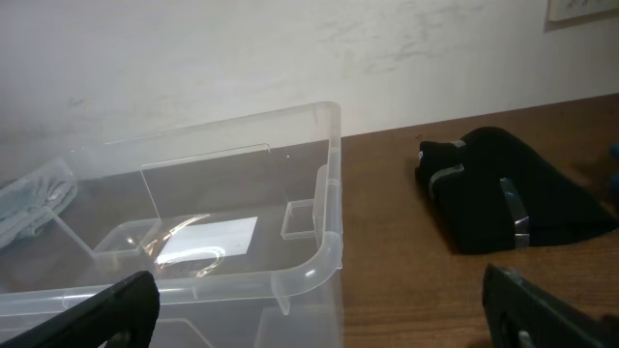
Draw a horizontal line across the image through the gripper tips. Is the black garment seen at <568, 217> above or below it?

In the image, the black garment seen at <568, 217> is above the gripper tips.

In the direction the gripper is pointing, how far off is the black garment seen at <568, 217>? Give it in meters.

The approach-axis offset between the TCP and the black garment seen at <568, 217> is 0.173 m.

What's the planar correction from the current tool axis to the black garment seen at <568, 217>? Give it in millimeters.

To center the black garment seen at <568, 217> on the tool axis, the gripper moves 240 mm to the right and 86 mm down.

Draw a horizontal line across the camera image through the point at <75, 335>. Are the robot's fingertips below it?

No.

